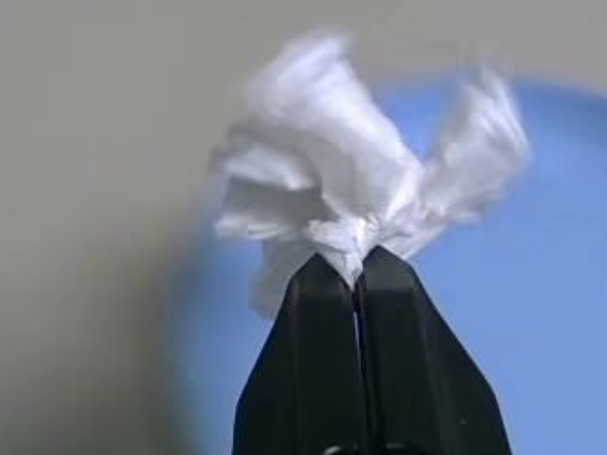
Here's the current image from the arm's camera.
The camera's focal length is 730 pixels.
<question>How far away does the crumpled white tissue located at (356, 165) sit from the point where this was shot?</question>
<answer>approx. 124 millimetres</answer>
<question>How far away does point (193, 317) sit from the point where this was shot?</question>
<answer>approx. 228 millimetres</answer>
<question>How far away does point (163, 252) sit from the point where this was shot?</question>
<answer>approx. 265 millimetres</answer>
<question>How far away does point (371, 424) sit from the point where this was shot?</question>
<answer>approx. 89 millimetres</answer>
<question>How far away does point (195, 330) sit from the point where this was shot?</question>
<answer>approx. 226 millimetres</answer>
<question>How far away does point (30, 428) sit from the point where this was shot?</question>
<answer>approx. 223 millimetres</answer>
